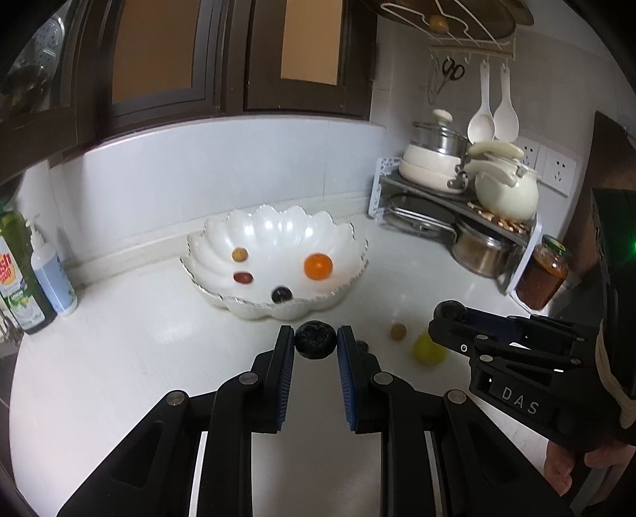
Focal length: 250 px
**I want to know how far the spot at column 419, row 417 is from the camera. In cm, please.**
5.5 cm.

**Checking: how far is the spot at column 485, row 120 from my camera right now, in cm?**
37.1 cm.

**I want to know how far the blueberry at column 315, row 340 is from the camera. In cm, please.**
11.7 cm.

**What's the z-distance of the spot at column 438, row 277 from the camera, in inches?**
17.2 in.

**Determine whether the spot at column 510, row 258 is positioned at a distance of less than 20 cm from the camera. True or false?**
False.

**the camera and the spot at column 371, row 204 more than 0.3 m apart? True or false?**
True.

